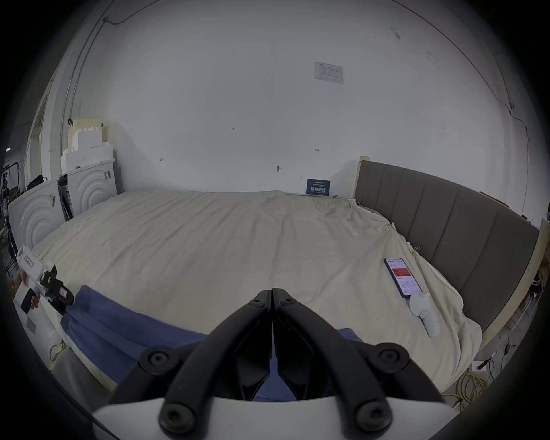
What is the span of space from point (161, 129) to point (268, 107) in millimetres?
893

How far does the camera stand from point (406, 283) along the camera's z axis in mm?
341

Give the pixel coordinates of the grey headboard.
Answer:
(446,226)

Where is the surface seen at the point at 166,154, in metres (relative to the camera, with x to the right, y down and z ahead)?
(-0.896, -0.545, 1.085)

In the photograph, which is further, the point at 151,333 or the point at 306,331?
the point at 151,333

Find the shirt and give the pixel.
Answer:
(120, 327)

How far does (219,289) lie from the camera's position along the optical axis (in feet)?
1.131

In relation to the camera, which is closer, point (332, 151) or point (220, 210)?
point (220, 210)

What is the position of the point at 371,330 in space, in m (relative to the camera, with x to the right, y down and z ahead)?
(0.199, 0.226, 0.248)

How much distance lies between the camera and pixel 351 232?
61.3 centimetres

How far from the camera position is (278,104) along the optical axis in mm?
951

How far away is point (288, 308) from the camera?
0.078m

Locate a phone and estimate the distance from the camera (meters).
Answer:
[402, 277], 0.364 meters

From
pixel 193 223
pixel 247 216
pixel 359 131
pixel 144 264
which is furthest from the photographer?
pixel 359 131

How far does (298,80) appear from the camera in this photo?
86.9 centimetres

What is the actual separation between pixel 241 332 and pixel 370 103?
1.463 meters

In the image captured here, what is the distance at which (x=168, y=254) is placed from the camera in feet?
1.407

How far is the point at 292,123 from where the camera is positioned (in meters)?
1.009

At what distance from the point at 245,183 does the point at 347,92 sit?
1049 mm

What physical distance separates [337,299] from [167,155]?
147.2cm
